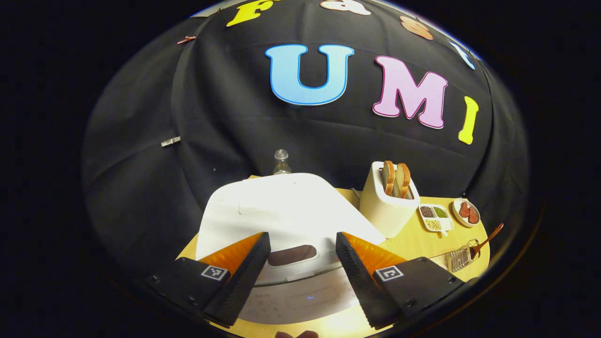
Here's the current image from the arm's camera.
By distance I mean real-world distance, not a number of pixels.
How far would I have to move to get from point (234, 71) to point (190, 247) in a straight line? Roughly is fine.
Approx. 0.75 metres
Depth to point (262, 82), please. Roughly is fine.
Approx. 0.48 metres
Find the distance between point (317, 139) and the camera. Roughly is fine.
Approx. 0.57 metres
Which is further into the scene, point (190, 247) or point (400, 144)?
Point (400, 144)
